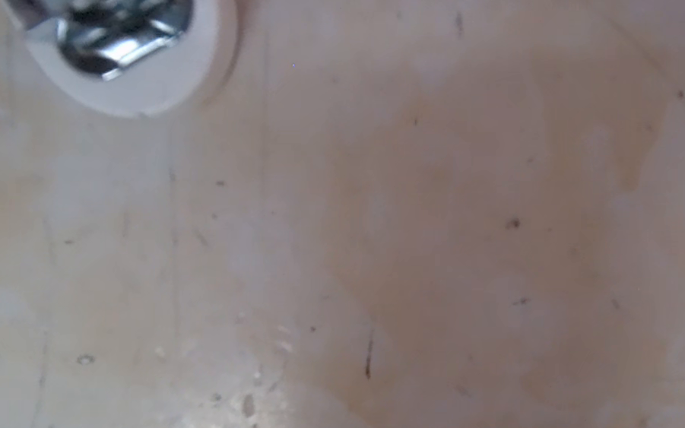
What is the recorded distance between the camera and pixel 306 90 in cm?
8.4

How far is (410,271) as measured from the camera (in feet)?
0.28

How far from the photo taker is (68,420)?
99mm

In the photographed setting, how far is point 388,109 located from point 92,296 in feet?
0.19

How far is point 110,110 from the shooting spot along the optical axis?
81mm

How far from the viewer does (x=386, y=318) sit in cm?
8.7

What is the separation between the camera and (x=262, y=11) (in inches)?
3.30

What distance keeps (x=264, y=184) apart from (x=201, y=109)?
1.4 centimetres

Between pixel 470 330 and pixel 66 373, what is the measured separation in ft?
0.23

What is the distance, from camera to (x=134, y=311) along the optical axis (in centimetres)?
9.3

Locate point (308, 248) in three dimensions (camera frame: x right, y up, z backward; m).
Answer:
(-0.005, -0.006, -0.088)

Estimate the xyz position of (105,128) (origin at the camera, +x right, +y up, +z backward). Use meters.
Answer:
(-0.035, 0.012, -0.090)

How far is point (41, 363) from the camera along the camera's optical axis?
9.7 centimetres

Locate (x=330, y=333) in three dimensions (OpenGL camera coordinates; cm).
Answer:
(-0.1, -2.0, -8.9)

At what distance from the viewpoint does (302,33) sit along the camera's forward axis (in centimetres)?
8.3

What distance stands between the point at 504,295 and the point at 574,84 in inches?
1.32

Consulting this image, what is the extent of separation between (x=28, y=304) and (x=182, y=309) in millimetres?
26

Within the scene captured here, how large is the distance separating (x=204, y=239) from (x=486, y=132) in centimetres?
4.9
